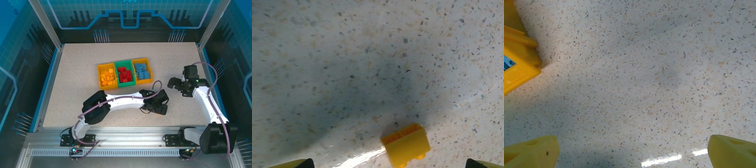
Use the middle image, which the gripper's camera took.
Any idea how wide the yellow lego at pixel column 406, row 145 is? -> That'd be about 3.0cm.
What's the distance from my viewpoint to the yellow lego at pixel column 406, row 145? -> The yellow lego at pixel column 406, row 145 sits about 12.0cm away.
